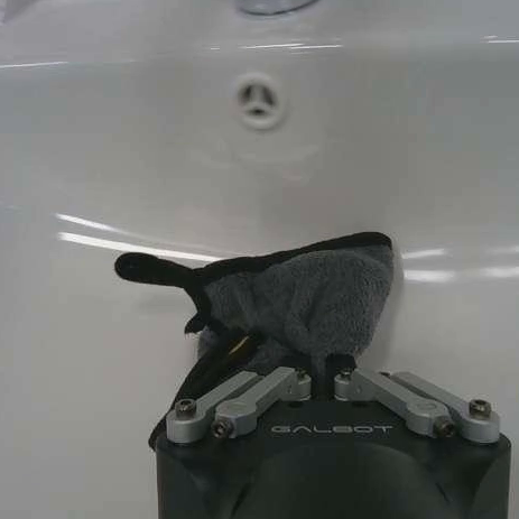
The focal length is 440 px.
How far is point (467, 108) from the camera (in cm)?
20.4
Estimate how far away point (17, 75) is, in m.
0.253
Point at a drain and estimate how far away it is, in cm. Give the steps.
Pixel: (259, 99)
Edge pixels: (260, 74), (260, 129)
Size in pixels = 129 - 74 = 55 px
True size: about 2.7 cm
Distance from the camera = focal length * true size / size in pixels = 440 * 2.7 / 55 = 21.6 cm
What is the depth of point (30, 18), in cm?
27.1
